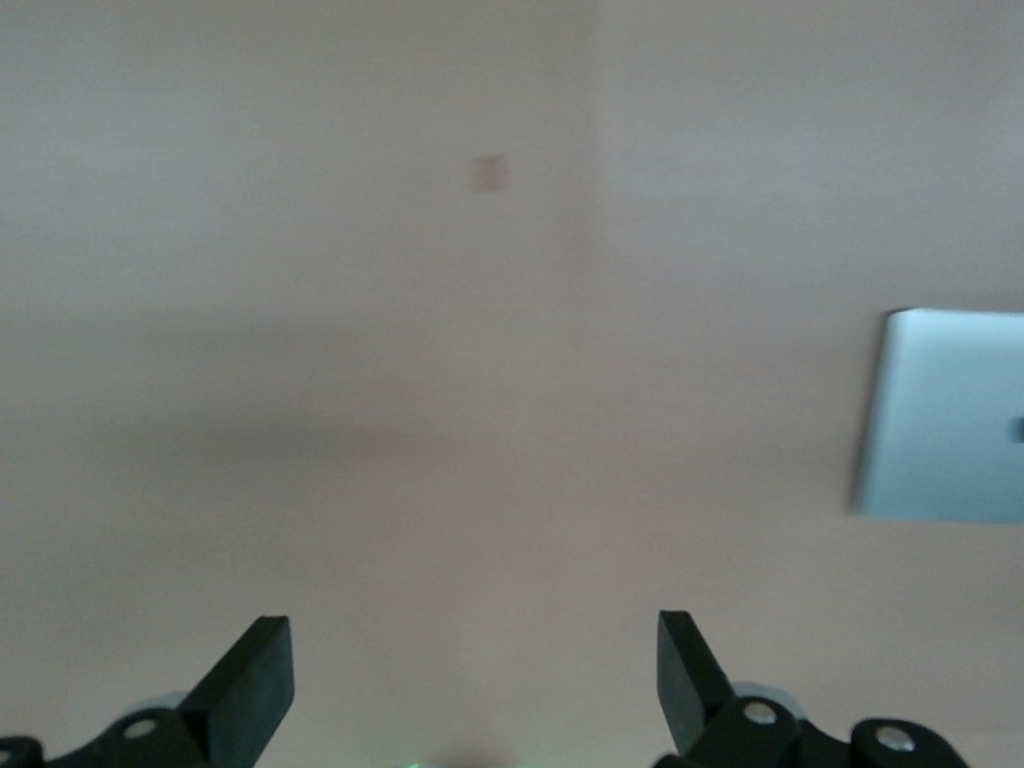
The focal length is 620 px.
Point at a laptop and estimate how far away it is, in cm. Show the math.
Pixel: (944, 440)
Edges: (939, 519), (947, 311)
Apparent size = √((947 - 939)² + (519 - 311)²) = 208 px
Physical size ≈ 21.2 cm
Distance = focal length · physical size / apparent size = 620 · 21.2 / 208 = 63.2 cm
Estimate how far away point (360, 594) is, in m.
0.64
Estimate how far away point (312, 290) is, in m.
0.56
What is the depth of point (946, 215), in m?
0.56
